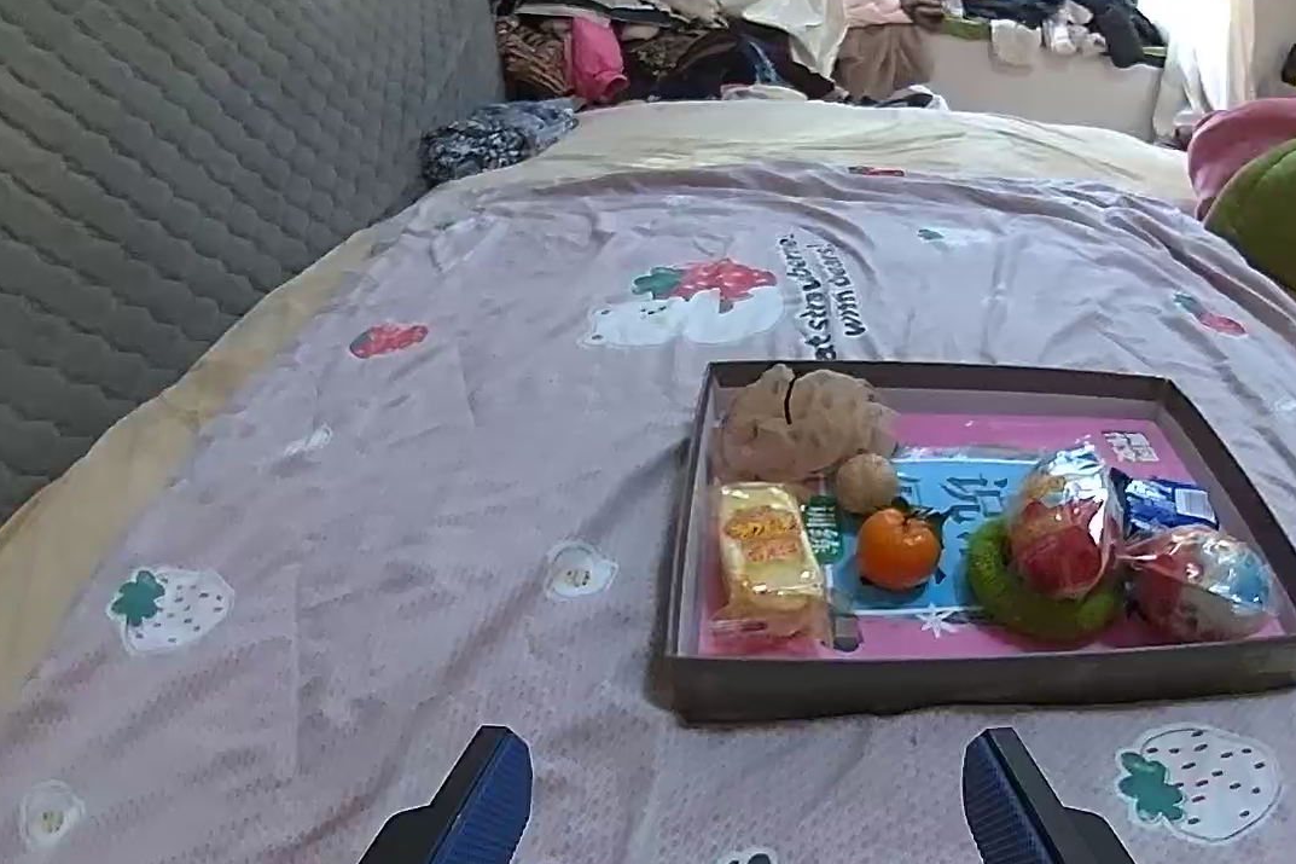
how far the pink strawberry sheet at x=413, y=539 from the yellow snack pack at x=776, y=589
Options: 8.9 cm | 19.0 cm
19.0 cm
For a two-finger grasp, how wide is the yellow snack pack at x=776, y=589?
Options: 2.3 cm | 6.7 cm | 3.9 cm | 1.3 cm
3.9 cm
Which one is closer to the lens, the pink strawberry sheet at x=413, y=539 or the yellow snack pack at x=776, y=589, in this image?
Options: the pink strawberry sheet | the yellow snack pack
the yellow snack pack
